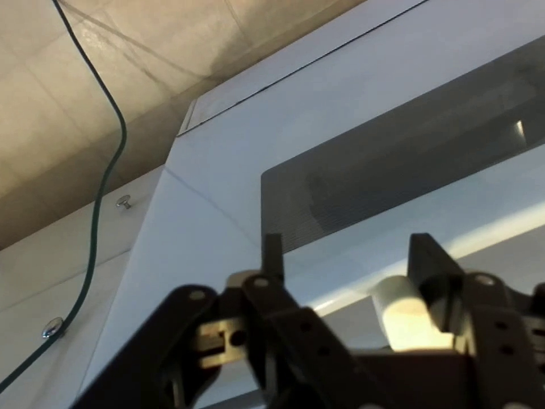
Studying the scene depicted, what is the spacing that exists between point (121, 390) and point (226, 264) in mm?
282

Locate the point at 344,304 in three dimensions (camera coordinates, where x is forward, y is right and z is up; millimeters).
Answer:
(218, 38, -53)

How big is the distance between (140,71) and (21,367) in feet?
2.207

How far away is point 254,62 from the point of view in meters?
0.941

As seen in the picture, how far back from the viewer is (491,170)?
29.3 cm

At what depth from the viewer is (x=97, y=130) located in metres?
1.031

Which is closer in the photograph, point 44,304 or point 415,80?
point 415,80

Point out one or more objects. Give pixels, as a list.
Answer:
- cable (95,227)
- oven window (387,159)

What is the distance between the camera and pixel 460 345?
0.106 metres

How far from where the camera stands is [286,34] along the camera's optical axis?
911 mm

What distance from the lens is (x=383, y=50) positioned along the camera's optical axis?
0.558m

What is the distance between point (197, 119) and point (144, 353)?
0.704 meters

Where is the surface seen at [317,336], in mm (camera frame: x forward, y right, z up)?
(93, 10, -29)

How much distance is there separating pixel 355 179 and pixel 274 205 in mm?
81

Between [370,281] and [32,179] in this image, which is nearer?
[370,281]

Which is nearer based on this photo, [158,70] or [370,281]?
[370,281]

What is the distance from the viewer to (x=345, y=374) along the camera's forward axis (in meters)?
0.079

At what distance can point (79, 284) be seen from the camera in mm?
651
